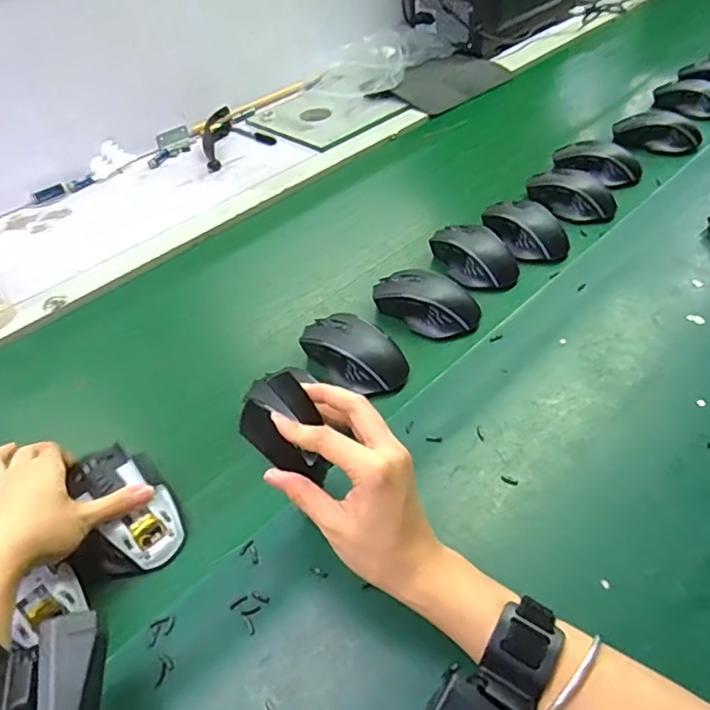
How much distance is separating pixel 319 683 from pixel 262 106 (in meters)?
0.95

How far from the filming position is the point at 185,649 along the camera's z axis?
0.39m

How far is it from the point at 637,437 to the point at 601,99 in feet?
4.36

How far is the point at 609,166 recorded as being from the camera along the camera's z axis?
2.512ft

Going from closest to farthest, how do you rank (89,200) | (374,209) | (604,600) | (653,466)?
(604,600)
(653,466)
(374,209)
(89,200)

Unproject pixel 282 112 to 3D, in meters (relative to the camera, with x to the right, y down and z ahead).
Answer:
(-0.128, -0.428, 1.016)

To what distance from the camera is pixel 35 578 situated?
1.329ft

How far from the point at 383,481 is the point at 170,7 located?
86.0cm

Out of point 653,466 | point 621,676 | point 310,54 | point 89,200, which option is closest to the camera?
point 621,676

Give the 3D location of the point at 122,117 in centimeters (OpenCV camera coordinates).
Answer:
(-36.4, -37.2, 90.1)

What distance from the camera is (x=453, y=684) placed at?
12.46 inches

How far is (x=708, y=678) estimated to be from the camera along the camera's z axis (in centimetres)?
35.2

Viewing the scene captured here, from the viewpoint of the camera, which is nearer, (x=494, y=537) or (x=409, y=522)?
(x=409, y=522)

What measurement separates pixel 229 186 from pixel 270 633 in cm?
63.9

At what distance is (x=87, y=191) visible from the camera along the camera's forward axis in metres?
0.88

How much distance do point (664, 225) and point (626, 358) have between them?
0.24m

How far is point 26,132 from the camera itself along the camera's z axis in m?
0.83

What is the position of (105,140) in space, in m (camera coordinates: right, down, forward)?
(-0.389, -0.334, 0.897)

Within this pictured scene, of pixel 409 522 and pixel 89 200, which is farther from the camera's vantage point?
pixel 89 200

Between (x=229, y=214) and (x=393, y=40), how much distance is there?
528 millimetres

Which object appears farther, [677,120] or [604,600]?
[677,120]

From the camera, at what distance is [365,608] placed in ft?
1.30

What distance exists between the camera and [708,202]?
2.321 feet
